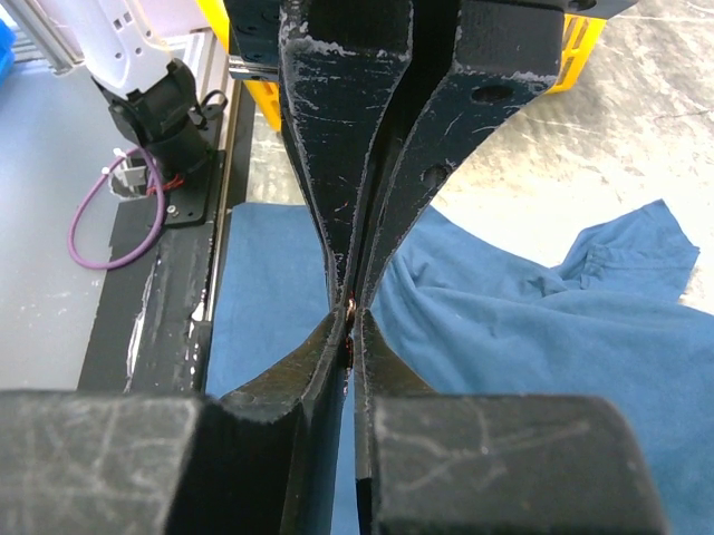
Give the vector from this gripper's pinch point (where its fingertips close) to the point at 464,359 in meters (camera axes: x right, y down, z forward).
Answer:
(0.078, 0.051, 0.174)

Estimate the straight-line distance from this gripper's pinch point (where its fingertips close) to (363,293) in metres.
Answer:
0.010

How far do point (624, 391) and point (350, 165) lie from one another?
0.260 meters

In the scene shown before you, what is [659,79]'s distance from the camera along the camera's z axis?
0.533 meters

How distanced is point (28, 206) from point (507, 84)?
25.90 inches

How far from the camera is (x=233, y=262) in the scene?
47.1cm

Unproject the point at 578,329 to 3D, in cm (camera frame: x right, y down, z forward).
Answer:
(14.1, 4.3, 28.9)

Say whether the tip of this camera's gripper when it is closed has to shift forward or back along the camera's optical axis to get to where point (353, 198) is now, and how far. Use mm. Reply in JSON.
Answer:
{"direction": "back", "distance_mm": 30}

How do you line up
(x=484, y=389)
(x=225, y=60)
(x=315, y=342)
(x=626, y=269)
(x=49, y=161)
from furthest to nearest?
1. (x=225, y=60)
2. (x=49, y=161)
3. (x=626, y=269)
4. (x=484, y=389)
5. (x=315, y=342)

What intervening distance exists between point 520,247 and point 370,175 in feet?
1.178

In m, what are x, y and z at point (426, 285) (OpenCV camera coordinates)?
(0.058, 0.020, 0.419)

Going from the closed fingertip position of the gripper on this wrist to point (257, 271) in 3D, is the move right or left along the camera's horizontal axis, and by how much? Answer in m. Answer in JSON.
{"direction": "left", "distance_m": 0.108}

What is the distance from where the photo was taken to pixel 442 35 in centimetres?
7.9

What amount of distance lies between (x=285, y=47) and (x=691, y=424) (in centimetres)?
31.9

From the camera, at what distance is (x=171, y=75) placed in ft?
1.419

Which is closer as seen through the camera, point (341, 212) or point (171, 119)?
point (341, 212)

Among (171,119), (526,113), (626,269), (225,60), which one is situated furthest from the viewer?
(225,60)

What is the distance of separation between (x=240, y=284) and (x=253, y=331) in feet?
0.188

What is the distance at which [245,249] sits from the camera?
0.478 metres

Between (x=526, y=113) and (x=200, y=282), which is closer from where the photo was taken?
(x=200, y=282)

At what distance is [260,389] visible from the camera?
8.1 centimetres

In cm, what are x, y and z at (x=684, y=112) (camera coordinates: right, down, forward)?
(37.0, -17.8, 50.3)

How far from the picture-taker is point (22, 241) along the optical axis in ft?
1.723

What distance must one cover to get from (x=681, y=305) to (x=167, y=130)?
1.623 feet

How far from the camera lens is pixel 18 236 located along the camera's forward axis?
1.736 ft

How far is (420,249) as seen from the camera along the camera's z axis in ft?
1.450
